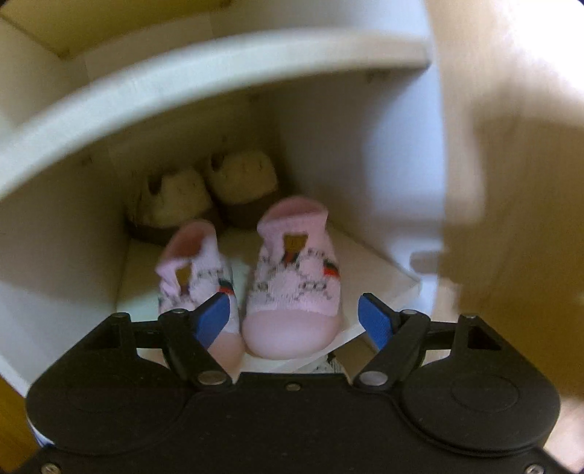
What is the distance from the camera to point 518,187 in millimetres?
99

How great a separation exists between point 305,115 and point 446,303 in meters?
0.214

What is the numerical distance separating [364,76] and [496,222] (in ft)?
0.418

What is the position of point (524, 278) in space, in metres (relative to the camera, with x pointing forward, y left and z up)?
(0.111, -0.127, -0.020)

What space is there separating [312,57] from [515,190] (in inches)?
4.48

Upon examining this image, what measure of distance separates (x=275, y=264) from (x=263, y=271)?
0.034 ft

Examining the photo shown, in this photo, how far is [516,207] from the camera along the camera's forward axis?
104mm

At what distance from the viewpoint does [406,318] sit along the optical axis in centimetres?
9.0

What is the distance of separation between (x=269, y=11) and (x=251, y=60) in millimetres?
215

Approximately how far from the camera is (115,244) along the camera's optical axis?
0.301 meters

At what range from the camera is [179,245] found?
0.202 m

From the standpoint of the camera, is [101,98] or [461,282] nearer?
[101,98]

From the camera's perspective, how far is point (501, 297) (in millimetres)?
130

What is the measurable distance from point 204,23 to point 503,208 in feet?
1.647

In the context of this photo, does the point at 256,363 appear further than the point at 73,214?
No

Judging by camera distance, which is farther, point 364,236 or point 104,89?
point 364,236

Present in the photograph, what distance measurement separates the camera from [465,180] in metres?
0.129

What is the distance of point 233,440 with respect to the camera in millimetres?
40

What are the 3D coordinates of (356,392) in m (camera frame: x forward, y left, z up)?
(0.054, -0.014, -0.034)

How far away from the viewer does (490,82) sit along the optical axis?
0.086 metres

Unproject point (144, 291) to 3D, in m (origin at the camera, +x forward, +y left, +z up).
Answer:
(0.255, 0.161, -0.053)

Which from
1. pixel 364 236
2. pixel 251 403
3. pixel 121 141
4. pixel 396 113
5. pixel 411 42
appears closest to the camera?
pixel 251 403

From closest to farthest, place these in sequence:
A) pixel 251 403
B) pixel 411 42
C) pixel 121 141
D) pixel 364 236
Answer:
pixel 251 403 → pixel 411 42 → pixel 364 236 → pixel 121 141
